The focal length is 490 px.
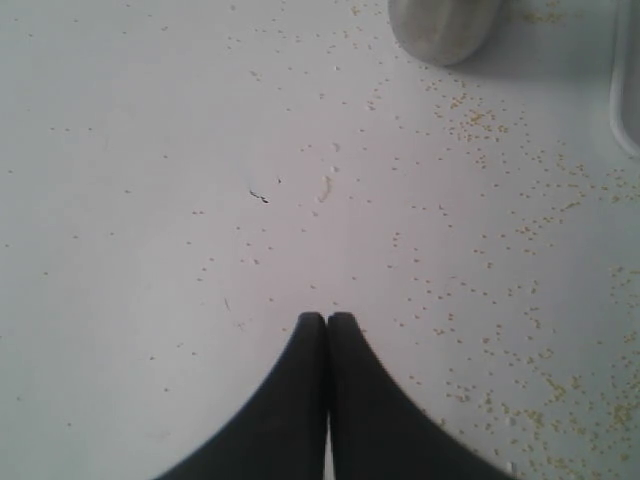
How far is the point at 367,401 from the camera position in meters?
0.078

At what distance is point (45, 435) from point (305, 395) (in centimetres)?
27.1

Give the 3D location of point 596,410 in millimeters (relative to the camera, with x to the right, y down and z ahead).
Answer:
(154, 106, 275)

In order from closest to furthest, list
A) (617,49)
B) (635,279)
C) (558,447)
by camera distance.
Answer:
(558,447)
(635,279)
(617,49)

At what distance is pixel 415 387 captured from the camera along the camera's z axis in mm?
282

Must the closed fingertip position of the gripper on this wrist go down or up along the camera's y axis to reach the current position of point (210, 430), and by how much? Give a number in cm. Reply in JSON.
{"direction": "down", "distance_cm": 8.8}

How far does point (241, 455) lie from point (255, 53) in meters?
0.325

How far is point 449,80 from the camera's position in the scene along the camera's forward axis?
13.35 inches

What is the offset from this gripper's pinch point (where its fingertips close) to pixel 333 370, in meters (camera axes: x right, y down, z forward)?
(0.001, -0.004, -0.030)

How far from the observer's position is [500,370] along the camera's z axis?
0.283m

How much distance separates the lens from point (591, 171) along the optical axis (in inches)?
12.50

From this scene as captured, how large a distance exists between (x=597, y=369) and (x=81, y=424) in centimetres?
29.5

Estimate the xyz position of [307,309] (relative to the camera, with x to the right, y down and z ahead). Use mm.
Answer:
(-7, 55, 298)

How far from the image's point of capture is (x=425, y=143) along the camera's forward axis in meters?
0.327

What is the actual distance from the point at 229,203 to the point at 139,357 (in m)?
0.107

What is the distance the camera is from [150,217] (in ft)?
1.044

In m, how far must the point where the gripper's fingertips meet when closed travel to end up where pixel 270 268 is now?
0.189

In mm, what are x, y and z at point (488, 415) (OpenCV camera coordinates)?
(95, 110, 276)

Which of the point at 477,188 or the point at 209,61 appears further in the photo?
the point at 209,61

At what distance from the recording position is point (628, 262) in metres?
0.299

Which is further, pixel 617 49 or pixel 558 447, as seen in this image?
pixel 617 49

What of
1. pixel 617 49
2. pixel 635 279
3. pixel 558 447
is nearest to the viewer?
pixel 558 447

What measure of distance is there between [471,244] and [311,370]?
0.238 meters

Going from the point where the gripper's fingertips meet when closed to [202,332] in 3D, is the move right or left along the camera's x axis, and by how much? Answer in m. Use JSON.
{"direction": "left", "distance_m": 0.071}

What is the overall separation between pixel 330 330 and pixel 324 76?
0.883 feet

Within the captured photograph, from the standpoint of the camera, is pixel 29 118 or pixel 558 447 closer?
pixel 558 447

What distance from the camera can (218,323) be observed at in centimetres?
29.7
